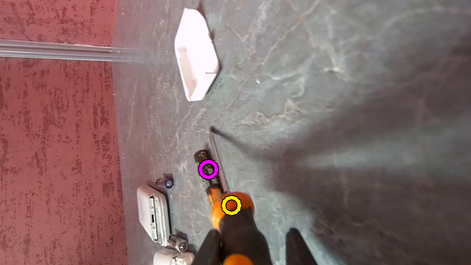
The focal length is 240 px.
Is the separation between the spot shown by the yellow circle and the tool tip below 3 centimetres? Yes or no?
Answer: yes
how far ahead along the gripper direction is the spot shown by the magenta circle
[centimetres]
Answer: roughly 7.2 centimetres
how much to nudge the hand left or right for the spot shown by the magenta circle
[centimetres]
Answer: left: 2.8 centimetres
